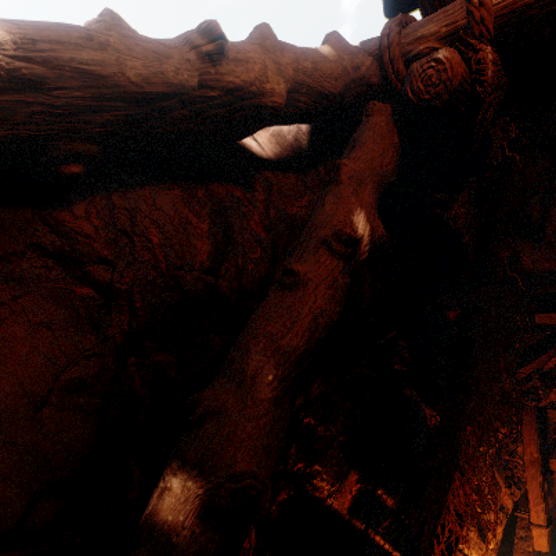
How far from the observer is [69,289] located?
1.61m

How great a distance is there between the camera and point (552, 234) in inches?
144

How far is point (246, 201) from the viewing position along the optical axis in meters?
2.45

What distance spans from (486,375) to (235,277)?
7.35 ft

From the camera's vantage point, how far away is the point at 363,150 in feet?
9.35

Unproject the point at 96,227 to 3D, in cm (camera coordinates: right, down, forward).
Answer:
(-65, -17, 174)

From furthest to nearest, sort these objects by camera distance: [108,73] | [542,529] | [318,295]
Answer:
[542,529] → [318,295] → [108,73]

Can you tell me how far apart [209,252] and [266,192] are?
66cm

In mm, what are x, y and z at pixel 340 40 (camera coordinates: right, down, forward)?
(418, -1466, 2994)

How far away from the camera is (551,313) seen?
3.84 metres

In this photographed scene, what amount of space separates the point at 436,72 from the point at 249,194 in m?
1.37

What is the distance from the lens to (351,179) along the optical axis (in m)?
2.63

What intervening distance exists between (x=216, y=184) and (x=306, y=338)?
0.92m

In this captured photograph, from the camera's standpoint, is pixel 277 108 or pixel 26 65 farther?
pixel 277 108

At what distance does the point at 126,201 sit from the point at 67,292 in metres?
0.47

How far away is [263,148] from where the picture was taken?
9.66 feet

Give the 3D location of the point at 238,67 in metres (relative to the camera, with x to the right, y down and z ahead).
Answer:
(-0.15, -0.87, 2.04)

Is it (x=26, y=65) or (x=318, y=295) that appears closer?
(x=26, y=65)

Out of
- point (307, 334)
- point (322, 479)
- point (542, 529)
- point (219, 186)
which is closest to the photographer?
point (307, 334)

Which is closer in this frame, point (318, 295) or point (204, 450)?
point (204, 450)

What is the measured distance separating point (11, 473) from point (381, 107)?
111 inches

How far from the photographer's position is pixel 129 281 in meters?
1.78

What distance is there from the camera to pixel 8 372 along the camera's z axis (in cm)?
141
